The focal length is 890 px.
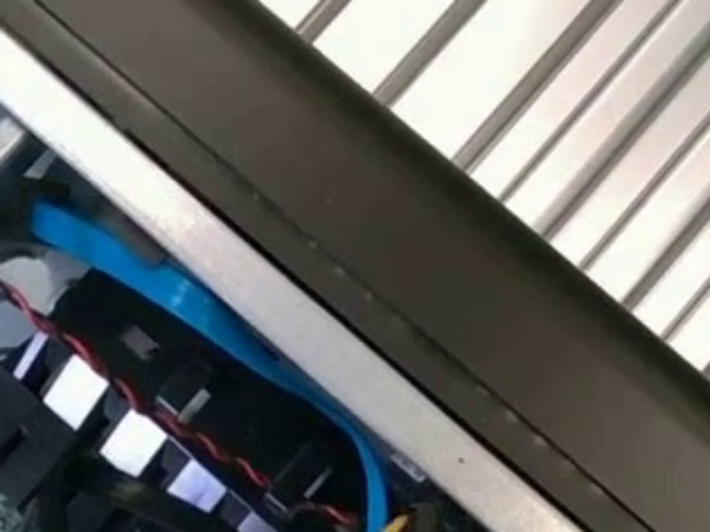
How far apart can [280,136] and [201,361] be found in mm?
76

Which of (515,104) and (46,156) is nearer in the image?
(46,156)

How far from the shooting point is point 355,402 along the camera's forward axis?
159mm

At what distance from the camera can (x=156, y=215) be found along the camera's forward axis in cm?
16.6

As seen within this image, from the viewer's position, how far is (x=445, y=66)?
14.04 inches

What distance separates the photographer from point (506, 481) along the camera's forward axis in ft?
0.511

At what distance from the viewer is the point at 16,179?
0.191 meters

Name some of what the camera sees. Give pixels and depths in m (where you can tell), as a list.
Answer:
- computer case (582, 386): 0.158 m
- blue cable (244, 348)

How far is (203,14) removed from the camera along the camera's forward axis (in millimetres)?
172

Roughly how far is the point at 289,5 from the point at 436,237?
8.79 inches

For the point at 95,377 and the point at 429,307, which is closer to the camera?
the point at 429,307

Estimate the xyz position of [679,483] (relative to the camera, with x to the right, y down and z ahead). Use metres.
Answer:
(0.058, 0.039, 0.154)

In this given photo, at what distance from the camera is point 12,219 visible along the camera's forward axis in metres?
0.197

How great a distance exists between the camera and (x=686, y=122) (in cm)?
35.3

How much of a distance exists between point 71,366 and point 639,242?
21.8 cm

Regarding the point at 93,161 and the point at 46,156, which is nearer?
the point at 93,161

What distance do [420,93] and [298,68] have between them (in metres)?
0.189

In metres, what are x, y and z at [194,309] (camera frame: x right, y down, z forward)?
(-0.031, 0.009, 0.170)
